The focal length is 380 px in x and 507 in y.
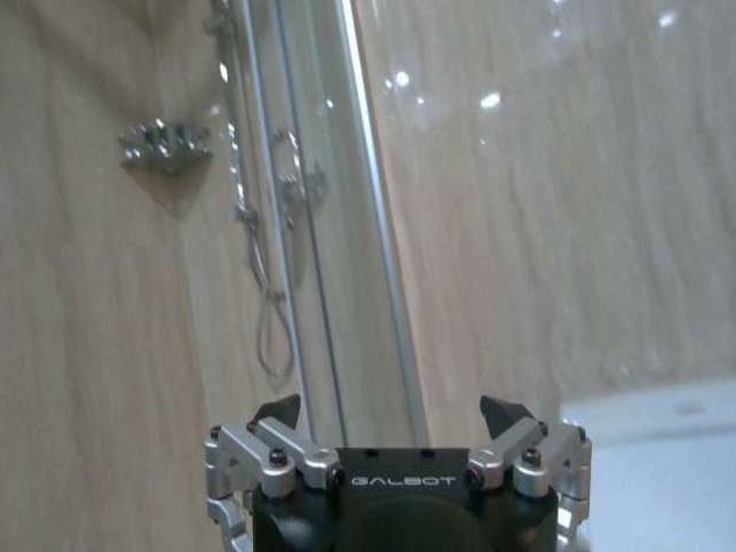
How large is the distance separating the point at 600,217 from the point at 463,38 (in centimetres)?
41.2

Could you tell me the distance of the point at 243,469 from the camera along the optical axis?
15.1cm

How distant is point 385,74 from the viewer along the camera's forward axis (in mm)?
910

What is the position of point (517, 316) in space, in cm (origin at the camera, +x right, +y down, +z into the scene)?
(32.4, 6.5, 81.7)

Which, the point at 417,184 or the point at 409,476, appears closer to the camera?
the point at 409,476

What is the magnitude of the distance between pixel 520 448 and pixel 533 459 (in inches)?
0.45

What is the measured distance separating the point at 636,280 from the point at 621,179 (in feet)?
0.503

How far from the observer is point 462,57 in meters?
0.850

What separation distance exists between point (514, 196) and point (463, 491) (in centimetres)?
76.2

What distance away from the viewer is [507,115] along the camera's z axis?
0.818 metres

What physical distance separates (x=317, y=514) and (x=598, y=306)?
0.807 m

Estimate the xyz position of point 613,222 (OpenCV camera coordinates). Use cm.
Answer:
(49.4, -8.1, 75.3)

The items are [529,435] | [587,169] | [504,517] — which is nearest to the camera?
[504,517]

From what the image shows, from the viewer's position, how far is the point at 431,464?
0.475ft

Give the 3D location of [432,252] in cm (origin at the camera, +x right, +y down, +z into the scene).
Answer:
(15.0, -4.1, 87.6)

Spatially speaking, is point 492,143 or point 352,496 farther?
point 492,143

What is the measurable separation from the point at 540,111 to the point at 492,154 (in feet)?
0.372

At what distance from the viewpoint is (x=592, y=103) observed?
763 mm

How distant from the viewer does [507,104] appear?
0.818 metres

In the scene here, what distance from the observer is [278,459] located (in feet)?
0.438

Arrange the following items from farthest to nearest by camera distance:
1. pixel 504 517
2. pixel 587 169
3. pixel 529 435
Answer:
pixel 587 169
pixel 529 435
pixel 504 517

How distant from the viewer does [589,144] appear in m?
0.765

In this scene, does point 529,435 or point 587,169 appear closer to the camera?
point 529,435
